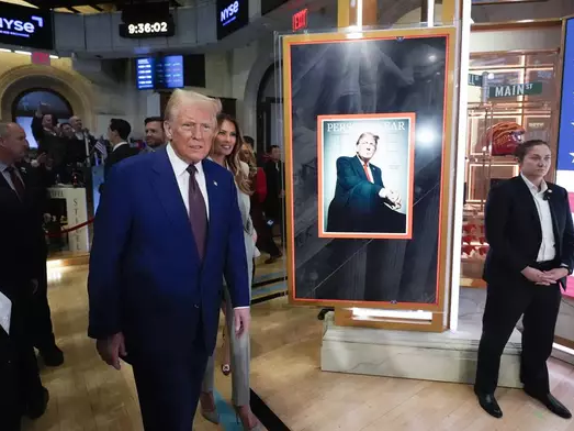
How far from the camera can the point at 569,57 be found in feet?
9.80

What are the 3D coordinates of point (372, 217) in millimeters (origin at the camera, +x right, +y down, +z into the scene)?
(543, 11, 2709)

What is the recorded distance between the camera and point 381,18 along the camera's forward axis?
537 cm

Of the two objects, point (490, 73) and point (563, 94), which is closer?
point (563, 94)

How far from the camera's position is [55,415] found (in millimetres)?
2593

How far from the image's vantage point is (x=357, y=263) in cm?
278

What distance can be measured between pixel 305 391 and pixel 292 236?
0.99 metres

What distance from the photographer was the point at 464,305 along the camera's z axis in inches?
137

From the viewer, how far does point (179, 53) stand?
9.94m

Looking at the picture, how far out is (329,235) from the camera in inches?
109

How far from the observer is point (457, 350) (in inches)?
110

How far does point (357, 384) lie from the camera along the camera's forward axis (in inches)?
111

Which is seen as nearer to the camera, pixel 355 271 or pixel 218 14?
pixel 355 271

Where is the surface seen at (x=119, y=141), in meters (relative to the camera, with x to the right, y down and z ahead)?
(-1.71, -0.75, 4.43)

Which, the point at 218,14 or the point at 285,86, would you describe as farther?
the point at 218,14

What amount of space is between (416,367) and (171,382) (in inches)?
72.4

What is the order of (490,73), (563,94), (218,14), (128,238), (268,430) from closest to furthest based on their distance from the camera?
(128,238) < (268,430) < (563,94) < (490,73) < (218,14)

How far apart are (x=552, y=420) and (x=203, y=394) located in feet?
6.57

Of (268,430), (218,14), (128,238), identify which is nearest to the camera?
(128,238)

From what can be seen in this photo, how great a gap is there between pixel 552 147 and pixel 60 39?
32.3ft

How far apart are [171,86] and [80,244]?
469 cm

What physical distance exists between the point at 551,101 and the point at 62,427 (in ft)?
15.1

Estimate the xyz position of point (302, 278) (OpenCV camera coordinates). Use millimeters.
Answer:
(103, 419, 2850)
